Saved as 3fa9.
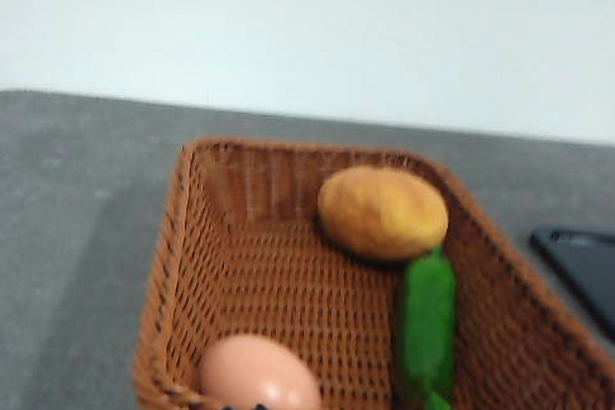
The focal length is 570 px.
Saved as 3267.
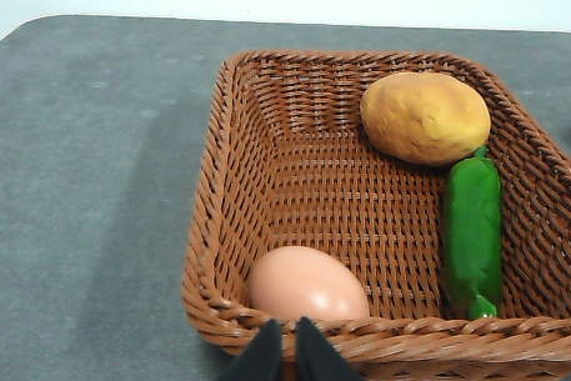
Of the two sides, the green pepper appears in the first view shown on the right.
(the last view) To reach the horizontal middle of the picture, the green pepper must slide left.
